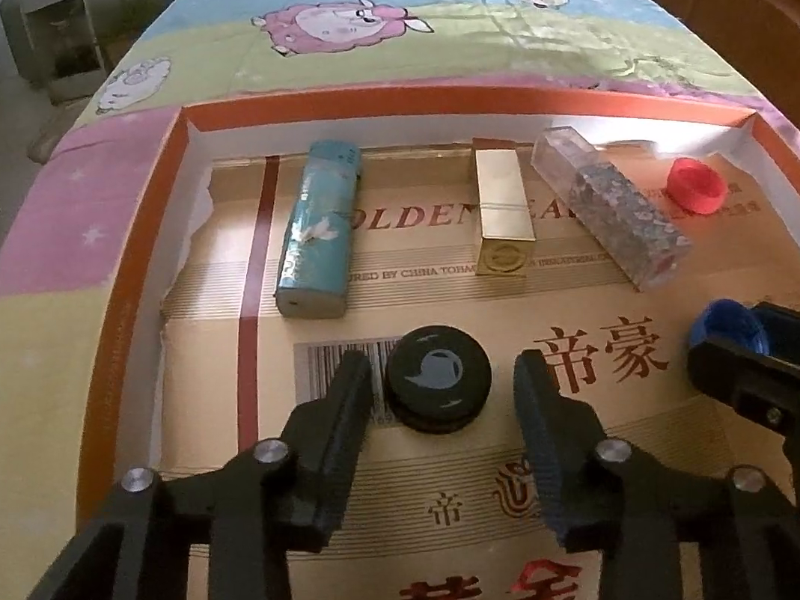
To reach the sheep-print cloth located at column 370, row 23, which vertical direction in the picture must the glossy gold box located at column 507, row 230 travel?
up
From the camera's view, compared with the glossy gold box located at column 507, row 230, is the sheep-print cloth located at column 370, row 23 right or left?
left
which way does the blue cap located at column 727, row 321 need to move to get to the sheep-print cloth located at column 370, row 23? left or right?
left
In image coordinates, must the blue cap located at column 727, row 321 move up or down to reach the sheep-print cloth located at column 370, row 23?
up
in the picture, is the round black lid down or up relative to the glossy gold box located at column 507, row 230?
down
